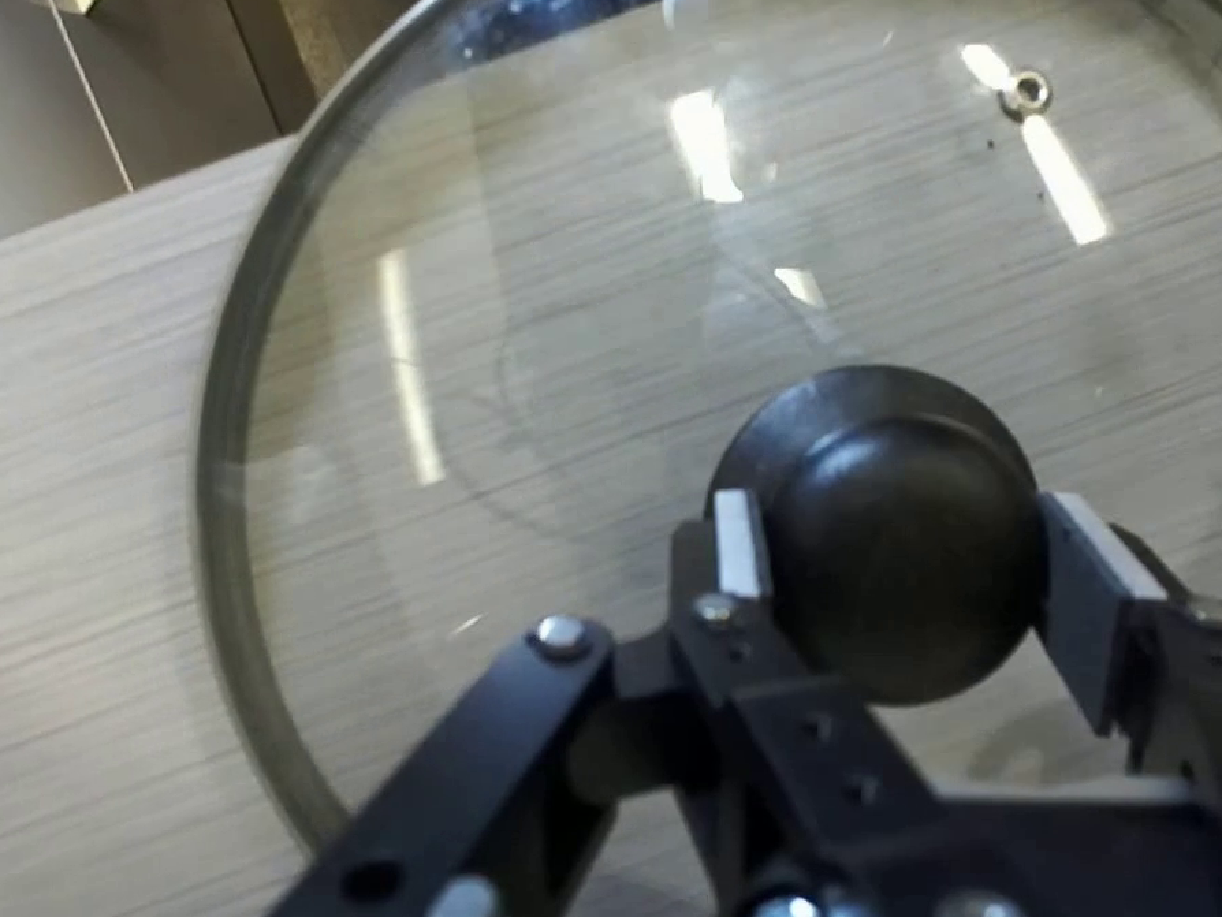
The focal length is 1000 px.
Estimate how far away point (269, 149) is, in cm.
21.1
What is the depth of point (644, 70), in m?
0.204
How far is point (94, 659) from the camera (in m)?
0.216
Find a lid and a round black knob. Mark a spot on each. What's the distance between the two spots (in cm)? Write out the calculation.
Lid: at (640, 366), depth ~ 21.0 cm
Round black knob: at (905, 597), depth ~ 15.3 cm
Difference in the image plane ~ 6.0 cm
Depth difference = 21.0 - 15.3 = 5.7 cm
Total distance = sqrt(difference in the image plane**2 + depth difference**2) = sqrt(6.0**2 + 5.7**2) = 8.3 cm
